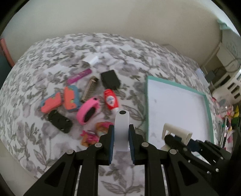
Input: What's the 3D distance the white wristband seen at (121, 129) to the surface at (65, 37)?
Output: Approximately 24.2in
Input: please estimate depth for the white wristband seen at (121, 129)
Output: Approximately 4.5in
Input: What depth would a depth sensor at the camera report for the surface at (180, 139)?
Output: Approximately 4.6in
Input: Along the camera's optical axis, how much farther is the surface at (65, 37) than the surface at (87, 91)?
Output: Approximately 6.4in
